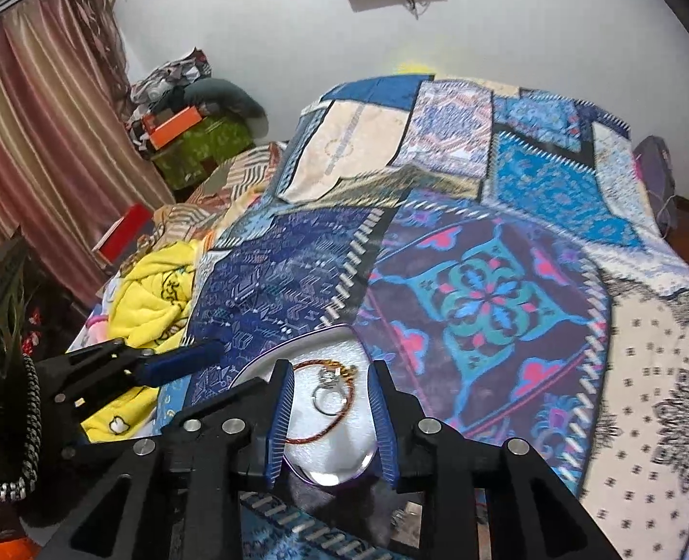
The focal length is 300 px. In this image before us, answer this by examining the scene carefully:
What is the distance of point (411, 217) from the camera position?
25.9 cm

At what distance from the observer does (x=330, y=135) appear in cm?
53.8

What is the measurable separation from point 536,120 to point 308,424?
641 millimetres

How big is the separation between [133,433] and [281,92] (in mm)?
1637

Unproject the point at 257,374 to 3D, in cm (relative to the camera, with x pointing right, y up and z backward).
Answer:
(-5.6, -6.1, -18.1)

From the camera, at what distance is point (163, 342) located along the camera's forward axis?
41.5cm

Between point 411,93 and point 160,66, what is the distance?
4.944ft

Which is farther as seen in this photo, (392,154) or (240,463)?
(392,154)

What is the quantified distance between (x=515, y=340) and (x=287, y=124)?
5.601 ft

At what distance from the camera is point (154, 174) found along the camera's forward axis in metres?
1.48

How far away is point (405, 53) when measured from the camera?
3.353 ft

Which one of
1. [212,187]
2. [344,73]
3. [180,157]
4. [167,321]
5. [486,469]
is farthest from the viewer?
[180,157]

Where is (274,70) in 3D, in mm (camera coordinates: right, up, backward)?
(-350, 1120, -1264)

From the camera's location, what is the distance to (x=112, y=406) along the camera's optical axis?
358 millimetres

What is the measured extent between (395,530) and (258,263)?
25.8 centimetres

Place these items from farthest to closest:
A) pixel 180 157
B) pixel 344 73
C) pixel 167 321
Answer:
1. pixel 180 157
2. pixel 344 73
3. pixel 167 321

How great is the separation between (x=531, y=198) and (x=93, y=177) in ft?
6.49

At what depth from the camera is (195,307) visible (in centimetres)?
32.2

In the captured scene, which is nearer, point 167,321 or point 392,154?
point 167,321

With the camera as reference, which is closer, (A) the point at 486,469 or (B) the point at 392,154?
(A) the point at 486,469

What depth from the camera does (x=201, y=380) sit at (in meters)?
0.23

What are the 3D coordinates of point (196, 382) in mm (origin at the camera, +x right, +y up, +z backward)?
(-137, -94, -241)

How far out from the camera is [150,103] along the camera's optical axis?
1.18 metres
